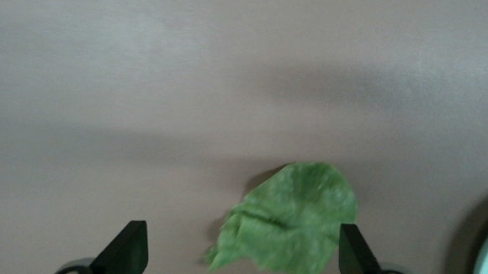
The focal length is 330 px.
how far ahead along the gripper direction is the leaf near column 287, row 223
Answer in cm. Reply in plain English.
Something like 13.0 cm.
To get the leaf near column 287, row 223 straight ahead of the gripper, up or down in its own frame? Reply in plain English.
It's down in the gripper's frame.
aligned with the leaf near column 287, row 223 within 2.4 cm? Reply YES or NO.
NO.
